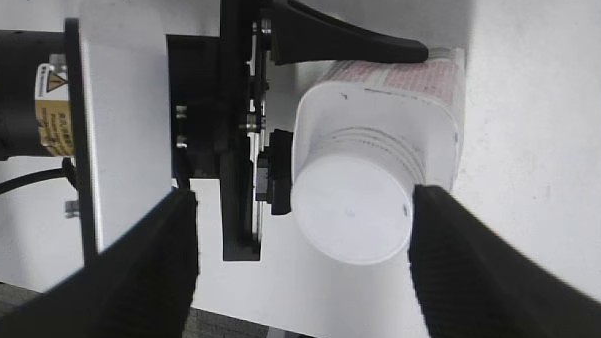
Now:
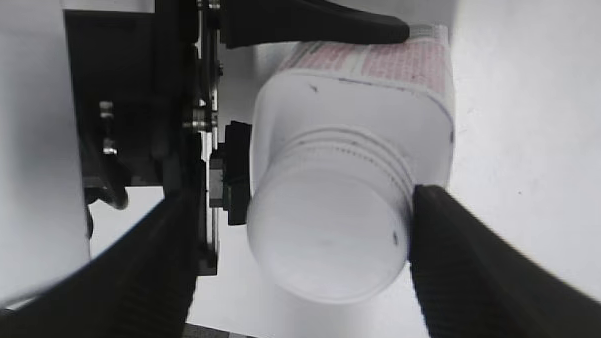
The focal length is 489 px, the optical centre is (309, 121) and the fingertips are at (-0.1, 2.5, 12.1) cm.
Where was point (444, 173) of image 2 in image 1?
[450, 166]
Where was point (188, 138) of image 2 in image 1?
[241, 139]
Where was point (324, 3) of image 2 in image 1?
[355, 28]
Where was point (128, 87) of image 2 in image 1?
[197, 94]
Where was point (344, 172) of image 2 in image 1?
[366, 157]
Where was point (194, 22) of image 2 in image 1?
[249, 44]
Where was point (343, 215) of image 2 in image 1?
[365, 191]
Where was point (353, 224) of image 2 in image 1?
[372, 198]
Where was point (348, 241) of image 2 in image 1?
[368, 212]
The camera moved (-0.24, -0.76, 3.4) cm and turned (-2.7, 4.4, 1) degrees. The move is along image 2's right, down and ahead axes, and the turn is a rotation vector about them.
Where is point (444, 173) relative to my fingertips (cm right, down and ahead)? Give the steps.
In image 1: (450, 166)
Lens distortion: small
Corrected for the turn = (450, 166) rotated by (2.7, -4.4, -1) degrees = (410, 140)
Parallax in x = 410 − 444 = -34 px
Pixels from centre = 410 − 309 = 101 px
Depth = (focal length × move right − pixels from centre × move ahead) / parallax = (489 × (-0.24) − 101 × 3.4) / (-34) = (-117.36 − 343.4) / (-34) = -460.76 / (-34) = 13.6 cm
Right of the camera = (x − centre x) × depth / focal length = (444 − 309) × 13.6 / 489 = 3.8 cm
Down from the camera = (y − centre y) × depth / focal length = (173 − 121) × 13.6 / 489 = 1.4 cm
From the fingertips = (right, down, depth) − fingertips = (3.8, 1.4, 13.6) − (-0.1, 2.5, 12.1) = (3.9, -1.1, 1.5) cm
Between the fingers? no
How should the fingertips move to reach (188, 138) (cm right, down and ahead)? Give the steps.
In image 1: (241, 139)
Lens distortion: small
Corrected for the turn = (241, 139) rotated by (2.7, -4.4, -1) degrees = (202, 118)
Parallax in y = 118 − 138 = -20 px
Pixels from centre = 118 − 121 = -3 px
Depth = (focal length × move down − pixels from centre × move ahead) / parallax = (489 × (-0.76) − (-3) × 3.4) / (-20) = (-371.64 − (-10.2)) / (-20) = -361.44 / (-20) = 18.1 cm
Right of the camera = (x − centre x) × depth / focal length = (188 − 309) × 18.1 / 489 = -4.5 cm
Down from the camera = (y − centre y) × depth / focal length = (138 − 121) × 18.1 / 489 = 0.6 cm
From the fingertips = (right, down, depth) − fingertips = (-4.5, 0.6, 18.1) − (-0.1, 2.5, 12.1) = (-4.4, -1.9, 6.0) cm
Between the fingers? no
